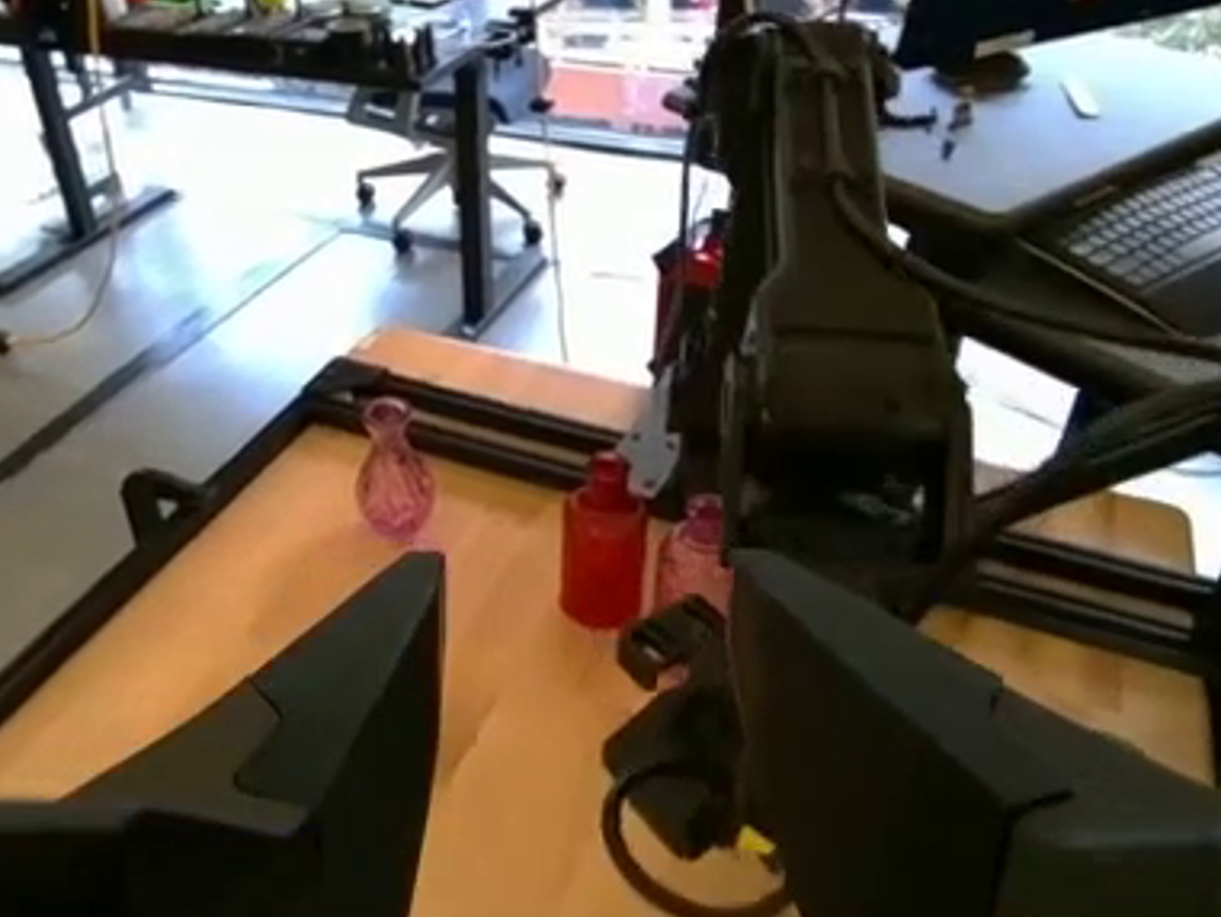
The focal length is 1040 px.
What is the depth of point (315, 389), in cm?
96.1
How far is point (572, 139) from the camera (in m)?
3.71
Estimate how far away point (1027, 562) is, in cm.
76.4
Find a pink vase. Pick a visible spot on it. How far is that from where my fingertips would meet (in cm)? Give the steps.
Where the fingertips would meet: pixel (583, 593), depth ≈ 11.0 cm
Pink vase: pixel (395, 482), depth ≈ 80.5 cm
Forward = object depth - fingertip depth = 80.5 - 11.0 = 69.5 cm
Right of the fingertips ≈ -8.1 cm
Down from the fingertips ≈ 3.6 cm
Total distance = √(forward² + right² + down²) = √(69.5² + (-8.1)² + 3.6²) = 70.1 cm
